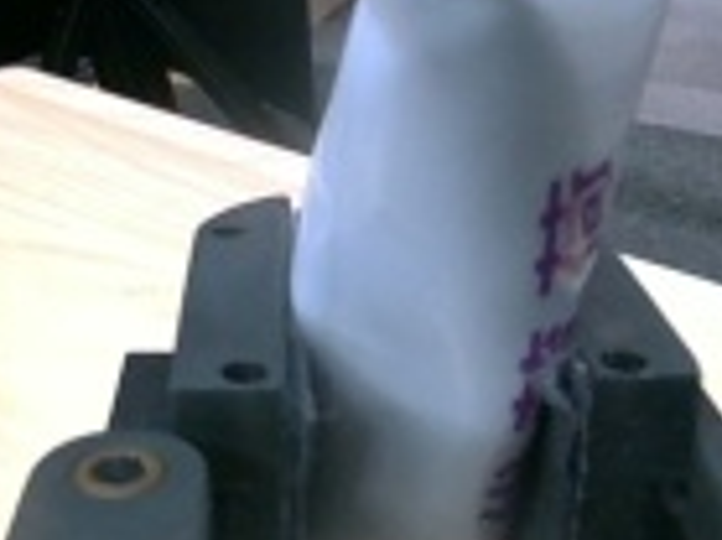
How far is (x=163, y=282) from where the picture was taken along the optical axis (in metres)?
0.484

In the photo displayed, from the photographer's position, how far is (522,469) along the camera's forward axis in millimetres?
88

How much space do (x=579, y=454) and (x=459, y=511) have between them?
12 mm

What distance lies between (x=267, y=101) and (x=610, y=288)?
1546mm

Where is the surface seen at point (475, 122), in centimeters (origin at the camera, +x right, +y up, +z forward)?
(0.7, 0.9, 7.1)

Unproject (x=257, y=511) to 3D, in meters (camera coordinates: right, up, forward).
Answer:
(-0.007, -0.017, 0.079)

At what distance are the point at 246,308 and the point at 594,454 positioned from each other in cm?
2.8

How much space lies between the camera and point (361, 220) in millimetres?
78

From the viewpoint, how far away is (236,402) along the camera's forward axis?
76 mm

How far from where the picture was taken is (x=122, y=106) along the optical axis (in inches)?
23.88

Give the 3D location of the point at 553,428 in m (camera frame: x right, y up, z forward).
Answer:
(0.014, -0.011, 0.083)

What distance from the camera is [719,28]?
5.116 feet

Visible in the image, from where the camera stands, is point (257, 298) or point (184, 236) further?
point (184, 236)

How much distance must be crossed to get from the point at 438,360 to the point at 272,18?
4.873ft

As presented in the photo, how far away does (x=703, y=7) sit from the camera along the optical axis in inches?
61.18

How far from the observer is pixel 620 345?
3.20 inches

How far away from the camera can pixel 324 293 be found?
0.272 feet

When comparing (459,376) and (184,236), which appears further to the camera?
(184,236)

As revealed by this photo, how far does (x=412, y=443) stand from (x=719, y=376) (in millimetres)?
340
